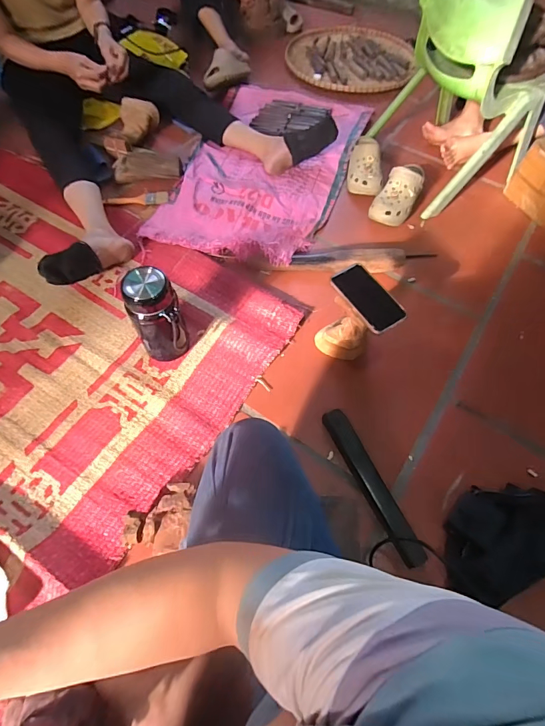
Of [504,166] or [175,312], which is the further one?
[504,166]

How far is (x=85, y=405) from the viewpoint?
79.2cm

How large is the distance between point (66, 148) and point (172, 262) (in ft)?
1.438

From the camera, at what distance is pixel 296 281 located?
0.935 meters

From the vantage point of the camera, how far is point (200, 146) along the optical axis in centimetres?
115.9

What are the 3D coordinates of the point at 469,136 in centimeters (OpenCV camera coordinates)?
(58.6, -67.6, 113.6)

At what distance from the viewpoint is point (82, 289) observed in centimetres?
91.6

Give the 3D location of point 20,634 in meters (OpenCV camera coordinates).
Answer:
(-0.168, 0.181, 0.254)

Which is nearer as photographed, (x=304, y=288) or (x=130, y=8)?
(x=304, y=288)

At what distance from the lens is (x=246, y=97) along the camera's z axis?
128.1cm

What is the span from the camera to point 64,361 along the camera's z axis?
838 millimetres

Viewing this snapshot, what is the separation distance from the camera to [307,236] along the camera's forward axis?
3.279ft

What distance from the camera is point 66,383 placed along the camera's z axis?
0.814 meters

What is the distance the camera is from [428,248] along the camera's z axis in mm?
1012

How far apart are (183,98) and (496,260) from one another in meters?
1.064

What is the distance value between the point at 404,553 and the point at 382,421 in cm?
24.1

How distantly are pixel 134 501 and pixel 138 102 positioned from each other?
110.4 cm

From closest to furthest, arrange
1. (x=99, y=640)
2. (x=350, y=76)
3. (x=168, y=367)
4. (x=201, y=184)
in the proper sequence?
(x=99, y=640)
(x=168, y=367)
(x=201, y=184)
(x=350, y=76)

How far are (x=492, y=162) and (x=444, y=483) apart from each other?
1.025 m

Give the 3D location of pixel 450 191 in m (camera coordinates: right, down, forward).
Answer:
(0.474, -0.456, 1.015)

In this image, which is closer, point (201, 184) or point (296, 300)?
point (296, 300)

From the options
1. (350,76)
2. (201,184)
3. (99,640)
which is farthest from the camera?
(350,76)

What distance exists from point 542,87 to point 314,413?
0.933m
